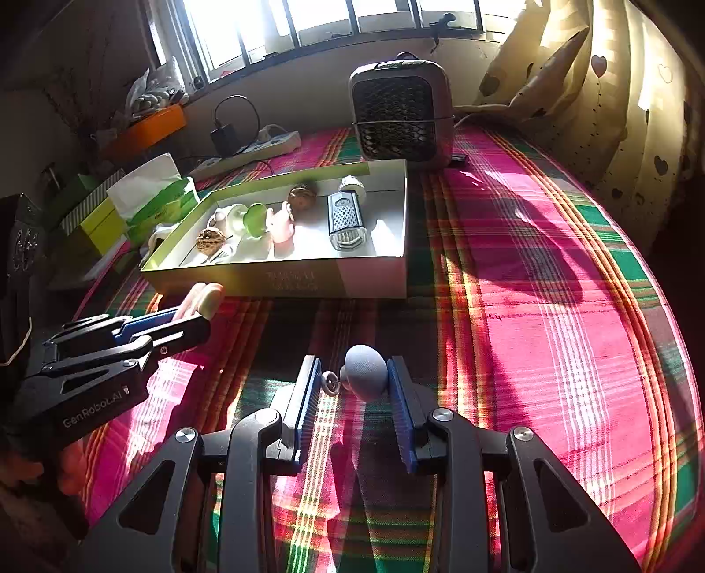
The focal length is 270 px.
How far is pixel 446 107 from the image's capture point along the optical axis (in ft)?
0.694

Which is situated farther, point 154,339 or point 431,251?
point 431,251

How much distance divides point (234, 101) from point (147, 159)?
0.264m

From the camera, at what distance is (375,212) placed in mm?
235

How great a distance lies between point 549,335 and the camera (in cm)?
12.6

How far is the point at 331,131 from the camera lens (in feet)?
1.649

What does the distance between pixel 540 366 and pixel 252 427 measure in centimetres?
14.1

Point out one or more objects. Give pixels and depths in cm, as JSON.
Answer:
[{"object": "plaid cloth", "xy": [550, 308], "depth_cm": 13.8}]

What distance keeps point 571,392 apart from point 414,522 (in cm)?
10.3

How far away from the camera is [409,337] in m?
0.149

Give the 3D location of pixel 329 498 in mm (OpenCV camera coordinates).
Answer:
(-10, 93, 100)

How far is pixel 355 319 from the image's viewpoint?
0.165 meters

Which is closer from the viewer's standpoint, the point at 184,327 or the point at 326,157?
the point at 184,327

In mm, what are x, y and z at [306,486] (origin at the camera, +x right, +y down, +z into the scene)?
(-21, 91, 105)

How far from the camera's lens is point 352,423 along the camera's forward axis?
4.86 inches

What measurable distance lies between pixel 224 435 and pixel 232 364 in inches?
3.79

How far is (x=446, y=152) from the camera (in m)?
0.248

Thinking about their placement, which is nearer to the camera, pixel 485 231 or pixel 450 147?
pixel 485 231
